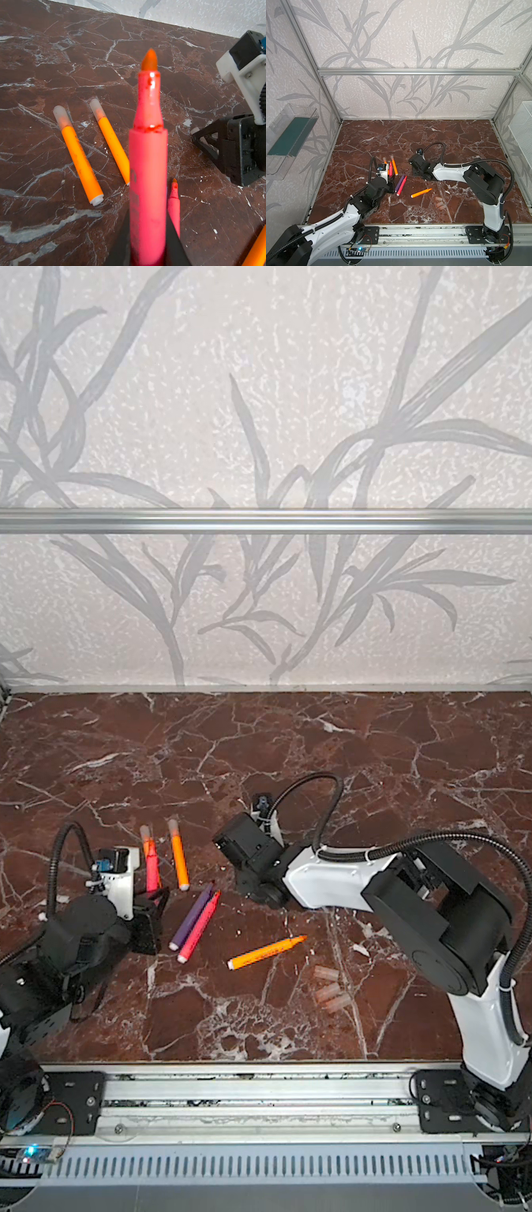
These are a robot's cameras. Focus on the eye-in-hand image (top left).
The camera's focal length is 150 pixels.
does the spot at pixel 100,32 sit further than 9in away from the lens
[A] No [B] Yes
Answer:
[B] Yes
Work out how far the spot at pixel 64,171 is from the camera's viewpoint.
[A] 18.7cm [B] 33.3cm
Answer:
[A] 18.7cm
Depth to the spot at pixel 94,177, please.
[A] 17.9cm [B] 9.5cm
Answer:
[A] 17.9cm
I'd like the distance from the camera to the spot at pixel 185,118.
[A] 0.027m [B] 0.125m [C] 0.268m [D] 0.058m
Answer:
[C] 0.268m
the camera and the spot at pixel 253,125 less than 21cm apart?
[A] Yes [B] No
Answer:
[A] Yes
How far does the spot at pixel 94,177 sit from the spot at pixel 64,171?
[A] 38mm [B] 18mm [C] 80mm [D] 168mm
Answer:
[A] 38mm
